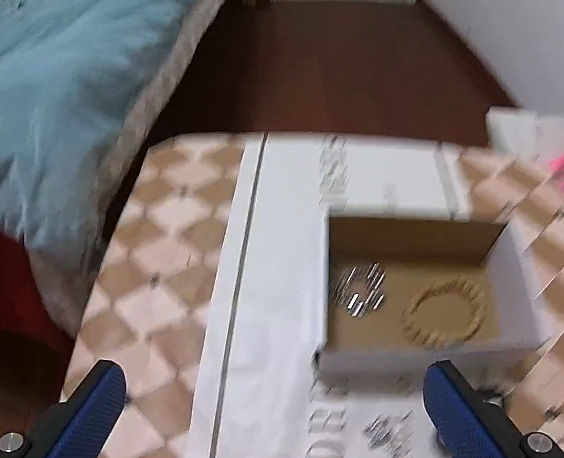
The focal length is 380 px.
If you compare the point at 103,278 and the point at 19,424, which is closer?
the point at 103,278

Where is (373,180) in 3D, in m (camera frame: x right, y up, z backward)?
(0.104, 0.057, -0.420)

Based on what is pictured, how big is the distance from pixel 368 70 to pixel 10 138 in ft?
4.59

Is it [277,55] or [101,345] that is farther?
[277,55]

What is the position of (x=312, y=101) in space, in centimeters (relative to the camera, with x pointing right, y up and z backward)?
(10.9, 45.6, -129.2)

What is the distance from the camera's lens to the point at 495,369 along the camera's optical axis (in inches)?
10.77

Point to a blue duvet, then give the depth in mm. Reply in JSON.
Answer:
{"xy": [13, 115], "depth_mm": 332}

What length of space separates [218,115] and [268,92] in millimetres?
222

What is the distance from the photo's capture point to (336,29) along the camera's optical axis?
171.5 centimetres

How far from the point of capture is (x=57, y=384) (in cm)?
69.1

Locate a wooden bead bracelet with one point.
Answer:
(444,311)

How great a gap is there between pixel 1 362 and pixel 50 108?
741 millimetres

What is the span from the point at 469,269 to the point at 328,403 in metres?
0.19

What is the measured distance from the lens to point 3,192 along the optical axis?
1.054 ft

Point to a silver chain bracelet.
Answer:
[358, 292]

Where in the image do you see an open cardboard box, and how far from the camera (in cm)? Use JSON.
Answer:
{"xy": [514, 262], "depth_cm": 27.8}

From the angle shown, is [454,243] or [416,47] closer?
[454,243]

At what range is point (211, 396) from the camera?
0.28 m

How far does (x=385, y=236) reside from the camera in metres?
0.32

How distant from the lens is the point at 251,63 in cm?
149.7

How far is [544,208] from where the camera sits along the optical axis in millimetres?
388
